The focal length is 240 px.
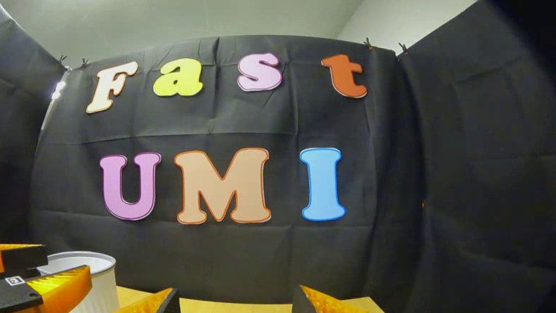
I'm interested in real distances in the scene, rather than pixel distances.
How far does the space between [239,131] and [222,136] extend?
5.3 centimetres

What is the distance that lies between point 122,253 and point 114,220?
0.127 m

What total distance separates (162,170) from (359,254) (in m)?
0.669

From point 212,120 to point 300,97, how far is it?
0.946ft

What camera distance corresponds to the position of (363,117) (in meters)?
0.759

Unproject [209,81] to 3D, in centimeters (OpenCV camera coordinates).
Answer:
(-21.2, -29.8, 74.3)

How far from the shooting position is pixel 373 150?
72.9cm

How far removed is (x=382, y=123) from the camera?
29.64 inches

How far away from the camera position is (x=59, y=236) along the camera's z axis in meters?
0.545

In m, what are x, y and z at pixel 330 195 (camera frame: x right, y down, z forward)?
(0.155, 0.122, 0.672)

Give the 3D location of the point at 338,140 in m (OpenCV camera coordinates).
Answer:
(0.187, -0.062, 0.724)

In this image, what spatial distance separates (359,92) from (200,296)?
0.923 meters

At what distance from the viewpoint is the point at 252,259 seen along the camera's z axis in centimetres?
60.4

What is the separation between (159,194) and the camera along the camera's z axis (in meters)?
0.628

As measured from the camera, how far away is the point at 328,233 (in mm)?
643

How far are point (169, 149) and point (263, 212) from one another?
13.95 inches

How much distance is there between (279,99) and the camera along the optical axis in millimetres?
738

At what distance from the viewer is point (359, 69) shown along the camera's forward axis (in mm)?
821
